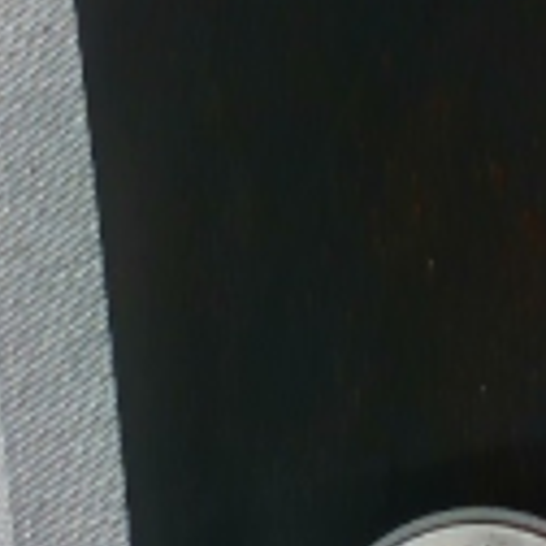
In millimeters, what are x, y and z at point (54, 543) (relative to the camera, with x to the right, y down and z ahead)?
(-77, 63, 377)

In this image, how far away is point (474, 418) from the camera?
359 mm

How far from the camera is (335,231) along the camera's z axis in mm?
364

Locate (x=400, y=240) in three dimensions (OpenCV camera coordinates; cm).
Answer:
(4.4, -0.7, 36.2)

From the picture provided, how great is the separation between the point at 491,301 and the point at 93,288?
0.452 ft

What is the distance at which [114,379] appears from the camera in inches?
14.68

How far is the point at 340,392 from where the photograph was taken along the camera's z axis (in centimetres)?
36.4

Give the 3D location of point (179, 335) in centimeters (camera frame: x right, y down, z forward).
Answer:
(-3.2, 1.5, 37.0)

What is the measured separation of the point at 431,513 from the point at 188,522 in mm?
83

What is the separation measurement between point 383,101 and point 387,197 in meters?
0.02

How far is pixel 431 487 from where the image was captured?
0.36 meters

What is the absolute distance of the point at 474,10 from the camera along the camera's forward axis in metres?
0.36

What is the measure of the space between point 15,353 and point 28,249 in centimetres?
2.5

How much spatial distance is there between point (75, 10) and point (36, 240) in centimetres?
5.5

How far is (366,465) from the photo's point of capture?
36.3 cm

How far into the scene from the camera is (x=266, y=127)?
366 millimetres

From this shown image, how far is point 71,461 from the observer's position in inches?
14.78

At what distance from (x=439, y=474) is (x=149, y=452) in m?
0.10
